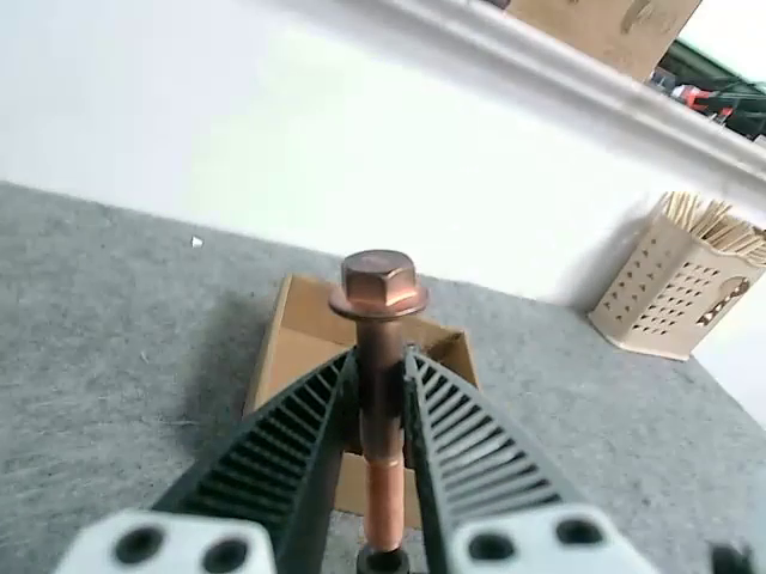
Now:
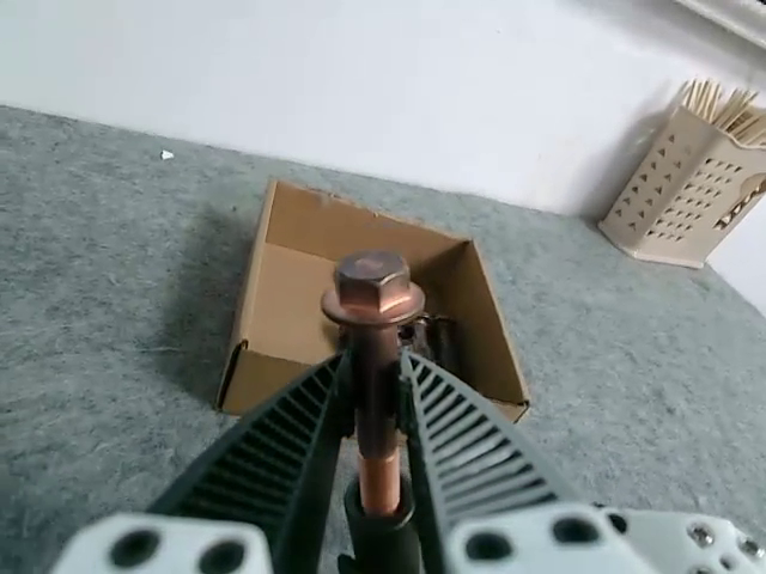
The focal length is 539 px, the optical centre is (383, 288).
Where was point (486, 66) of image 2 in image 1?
[483, 174]
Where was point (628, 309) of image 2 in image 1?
[612, 399]
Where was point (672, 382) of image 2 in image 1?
[649, 473]
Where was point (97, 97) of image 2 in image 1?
[140, 189]
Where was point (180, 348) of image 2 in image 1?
[198, 422]
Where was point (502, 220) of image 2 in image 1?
[495, 309]
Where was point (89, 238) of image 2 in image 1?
[125, 317]
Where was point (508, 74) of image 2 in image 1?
[503, 182]
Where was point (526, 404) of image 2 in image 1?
hidden
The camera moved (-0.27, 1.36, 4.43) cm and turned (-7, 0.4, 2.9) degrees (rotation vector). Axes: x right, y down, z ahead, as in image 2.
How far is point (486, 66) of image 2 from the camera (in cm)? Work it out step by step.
In image 1: (483, 174)
Lens distortion: small
Without the rotation = (483, 174) rotated by (7, -0.4, -2.9) degrees = (475, 98)
Shift in y = 98 - 66 = 32 px
Pixels from centre = 98 - 288 = -190 px
Depth = (focal length * move down - pixels from centre * move ahead) / shift = (539 * 1.36 - (-190) * 4.43) / 32 = (733.04 - (-841.7)) / 32 = 1574.74 / 32 = 49.2 cm
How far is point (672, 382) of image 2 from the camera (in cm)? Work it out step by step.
In image 1: (649, 473)
Lens distortion: small
Without the rotation = (649, 473) rotated by (7, -0.4, -2.9) degrees = (643, 389)
Shift in x = 643 - 672 = -29 px
Pixels from centre = 643 - 383 = 260 px
Depth = (focal length * move right - pixels from centre * move ahead) / shift = (539 * (-0.27) - 260 * 4.43) / (-29) = (-145.53 - 1151.8) / (-29) = -1297.33 / (-29) = 44.7 cm
